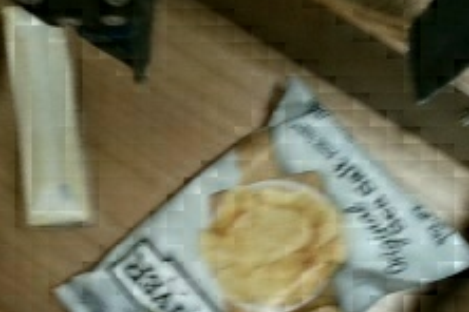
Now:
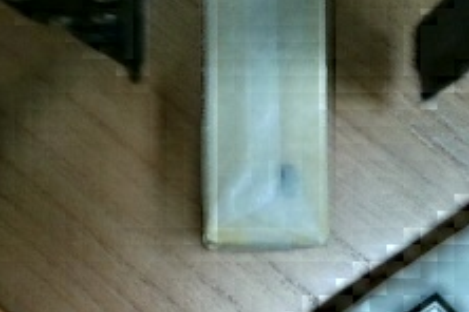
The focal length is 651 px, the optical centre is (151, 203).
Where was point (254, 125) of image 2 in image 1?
[47, 167]
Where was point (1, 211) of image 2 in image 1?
out of view
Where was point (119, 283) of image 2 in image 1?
[2, 253]
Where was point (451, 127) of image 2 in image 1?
[163, 152]
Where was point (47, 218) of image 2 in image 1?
out of view
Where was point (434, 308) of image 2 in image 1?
[143, 244]
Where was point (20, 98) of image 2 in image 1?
out of view
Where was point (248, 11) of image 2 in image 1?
[39, 112]
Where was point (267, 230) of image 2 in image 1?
[58, 216]
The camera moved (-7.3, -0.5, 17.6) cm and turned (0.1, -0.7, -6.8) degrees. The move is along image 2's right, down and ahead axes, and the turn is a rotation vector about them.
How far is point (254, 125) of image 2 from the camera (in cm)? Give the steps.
In image 1: (47, 167)
Lens distortion: small
With the camera's turn undone = (47, 167) rotated by (-0.1, 0.7, 6.8) degrees = (60, 157)
Parallax in x = 60 - 254 = -194 px
Pixels from centre = 60 - 151 = -91 px
Depth = (focal length * move right - pixels from centre * move ahead) / parallax = (651 * (-7.3) - (-91) * 17.6) / (-194) = (-4752.3 - (-1601.6)) / (-194) = -3150.7 / (-194) = 16.2 cm
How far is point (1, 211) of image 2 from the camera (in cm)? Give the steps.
In image 1: out of view, so can't triangulate
Estimated depth: about 19.7 cm
